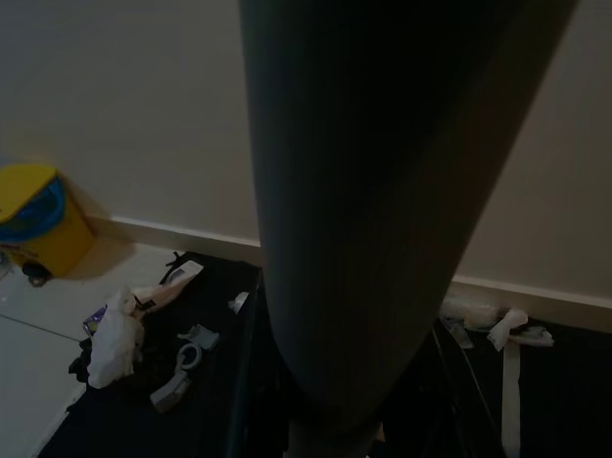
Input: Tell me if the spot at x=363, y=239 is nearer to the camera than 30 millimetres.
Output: No
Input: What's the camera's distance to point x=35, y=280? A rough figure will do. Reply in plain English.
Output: About 982 millimetres from the camera.
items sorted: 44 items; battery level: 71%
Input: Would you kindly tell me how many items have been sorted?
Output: 44 items
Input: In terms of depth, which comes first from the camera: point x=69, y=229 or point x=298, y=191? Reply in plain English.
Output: Point x=298, y=191 is in front.
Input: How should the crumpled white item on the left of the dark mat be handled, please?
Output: Pinch it gently from above and lift it slowly, as it looks soft and could tear or snag on nearby items.
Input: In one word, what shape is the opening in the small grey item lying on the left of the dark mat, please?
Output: Round
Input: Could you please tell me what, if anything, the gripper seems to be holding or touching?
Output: Possibly the large dark grey object
